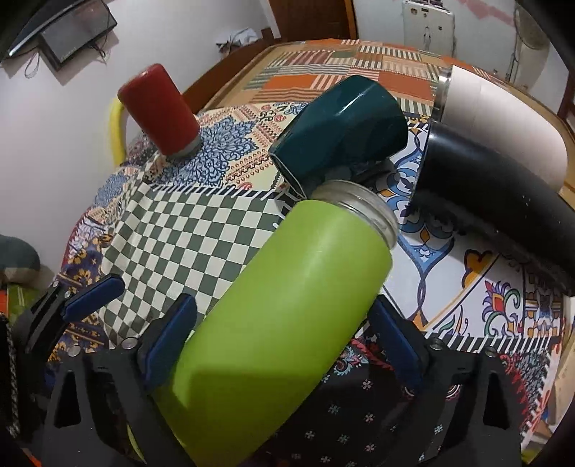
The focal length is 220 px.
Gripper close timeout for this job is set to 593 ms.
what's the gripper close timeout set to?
593 ms
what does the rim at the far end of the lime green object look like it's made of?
It looks like bare metal, probably stainless steel.
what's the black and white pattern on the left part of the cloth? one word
Checkered
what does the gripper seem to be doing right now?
grasping the lime green bottle-like object
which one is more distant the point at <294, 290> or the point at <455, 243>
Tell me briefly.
the point at <455, 243>
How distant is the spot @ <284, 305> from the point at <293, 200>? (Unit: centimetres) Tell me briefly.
Straight line: 10.5 cm.
